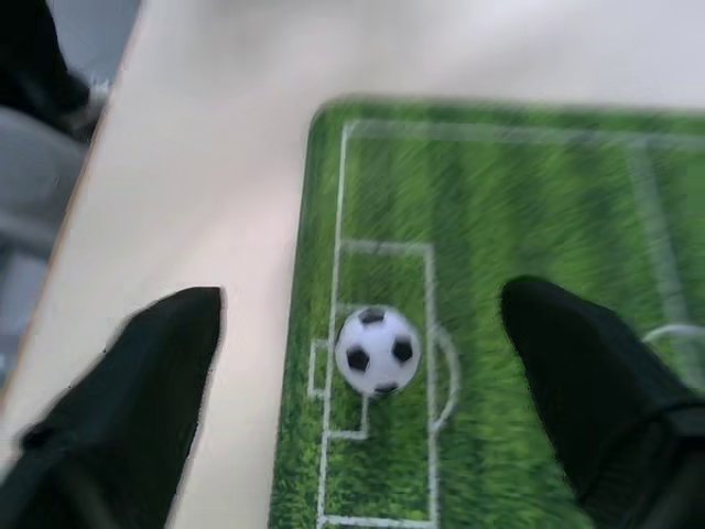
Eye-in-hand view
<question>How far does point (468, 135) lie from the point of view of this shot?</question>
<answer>Roughly 16.1 cm from the viewpoint.</answer>
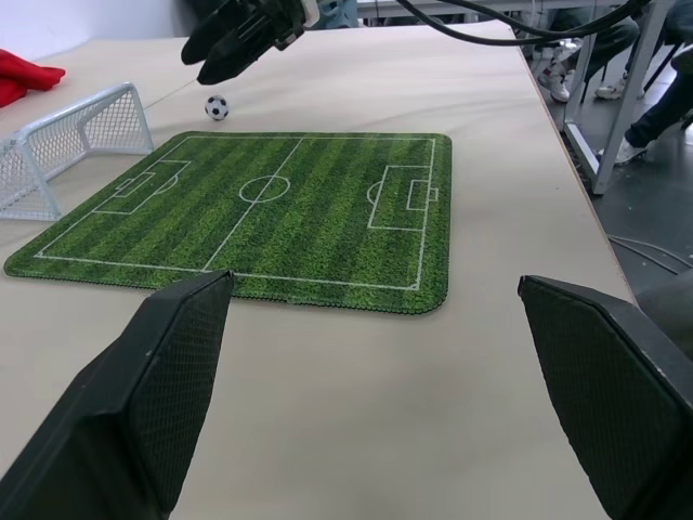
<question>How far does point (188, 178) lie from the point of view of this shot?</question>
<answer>Roughly 29.8 cm from the viewpoint.</answer>
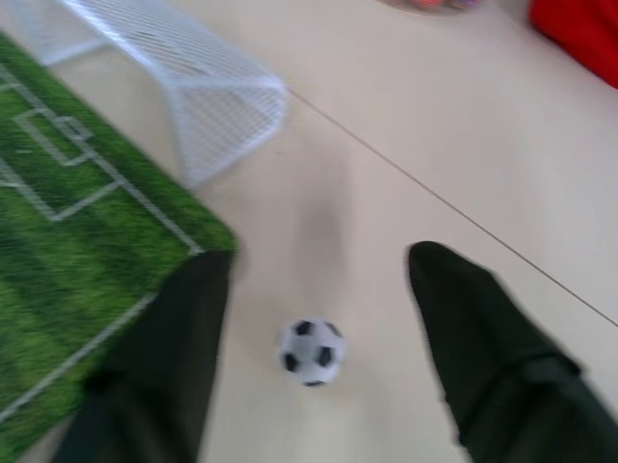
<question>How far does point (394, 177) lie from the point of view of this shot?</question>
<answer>Roughly 19.6 cm from the viewpoint.</answer>
